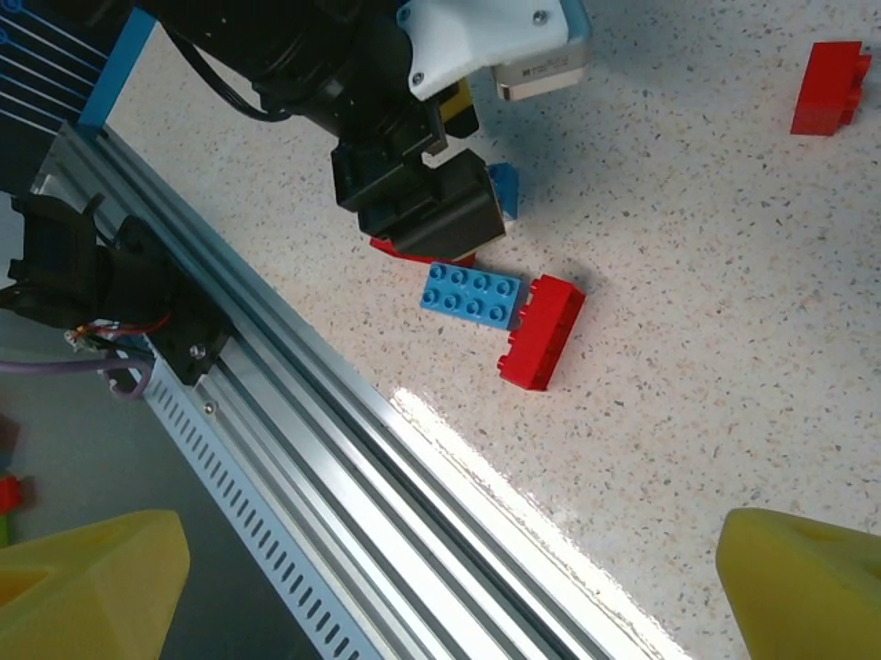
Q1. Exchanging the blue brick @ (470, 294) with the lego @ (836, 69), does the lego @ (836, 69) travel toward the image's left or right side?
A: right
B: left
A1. B

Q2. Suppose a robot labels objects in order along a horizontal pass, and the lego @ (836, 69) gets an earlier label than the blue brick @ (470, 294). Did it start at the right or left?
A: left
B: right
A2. B

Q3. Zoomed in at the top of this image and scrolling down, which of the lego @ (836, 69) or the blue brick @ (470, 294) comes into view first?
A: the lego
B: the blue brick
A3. A

